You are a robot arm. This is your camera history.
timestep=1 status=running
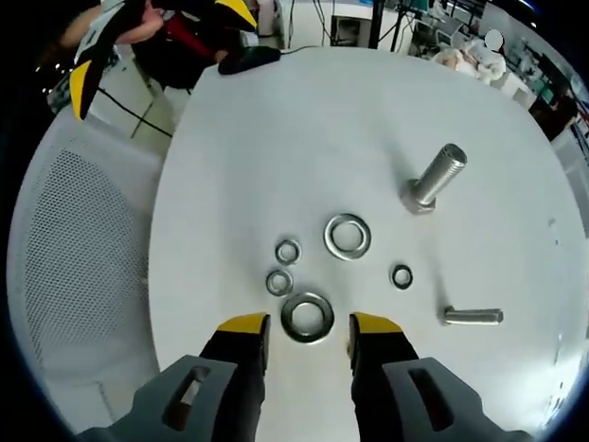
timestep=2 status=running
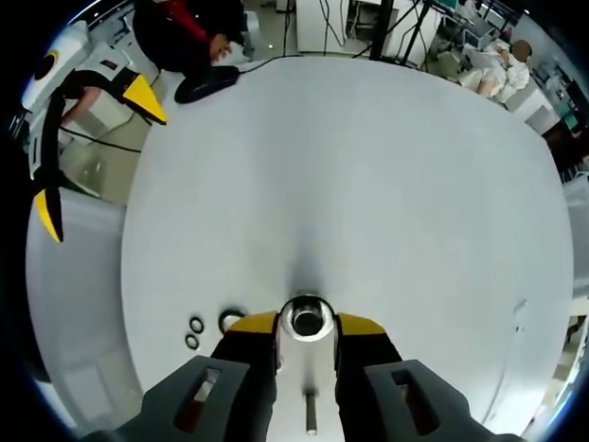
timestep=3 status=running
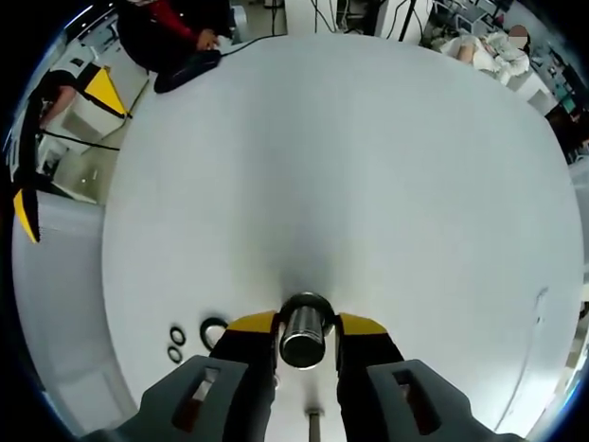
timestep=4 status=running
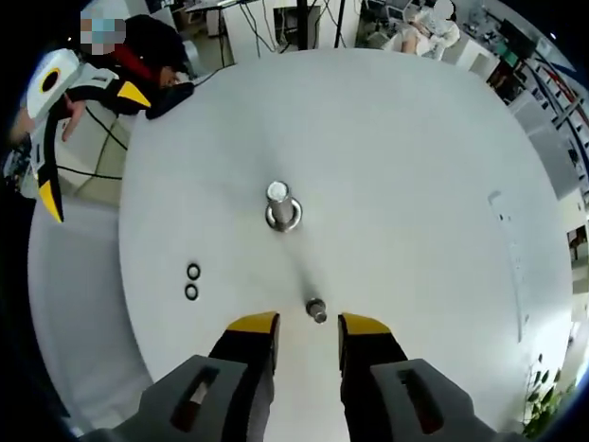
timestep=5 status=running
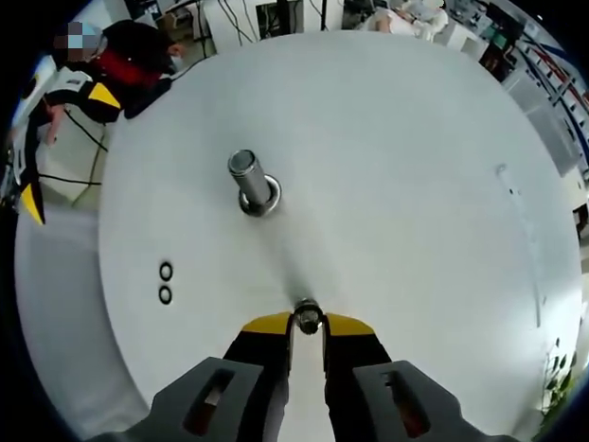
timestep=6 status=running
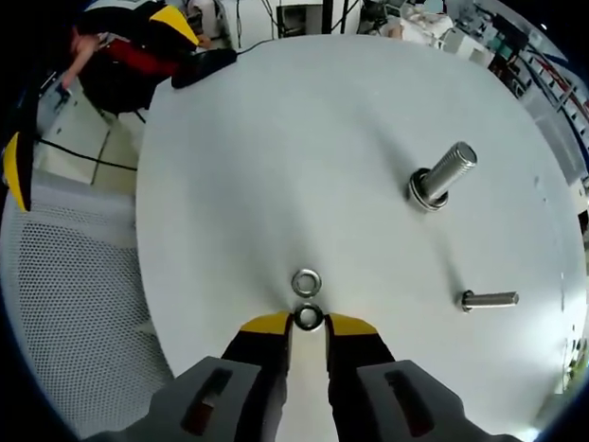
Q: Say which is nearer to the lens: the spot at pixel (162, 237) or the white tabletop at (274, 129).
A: The spot at pixel (162, 237)
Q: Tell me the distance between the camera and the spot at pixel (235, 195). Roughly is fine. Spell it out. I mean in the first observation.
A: One hundred seventy millimetres
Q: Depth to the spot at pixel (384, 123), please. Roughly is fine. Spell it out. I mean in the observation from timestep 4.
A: Two hundred fifty-five millimetres
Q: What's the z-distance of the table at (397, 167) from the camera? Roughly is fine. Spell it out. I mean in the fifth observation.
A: One hundred eighty-three millimetres
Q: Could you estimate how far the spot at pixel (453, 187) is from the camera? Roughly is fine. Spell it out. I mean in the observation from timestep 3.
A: One hundred forty-six millimetres
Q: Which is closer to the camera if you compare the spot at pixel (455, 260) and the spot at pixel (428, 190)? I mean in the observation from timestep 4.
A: The spot at pixel (455, 260)
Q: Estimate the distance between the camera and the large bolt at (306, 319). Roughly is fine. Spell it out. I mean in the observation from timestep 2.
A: One hundred eighteen millimetres
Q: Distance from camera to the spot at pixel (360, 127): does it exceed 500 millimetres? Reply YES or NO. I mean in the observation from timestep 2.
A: NO
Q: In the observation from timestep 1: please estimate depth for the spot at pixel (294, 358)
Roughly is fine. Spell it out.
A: One hundred eighteen millimetres
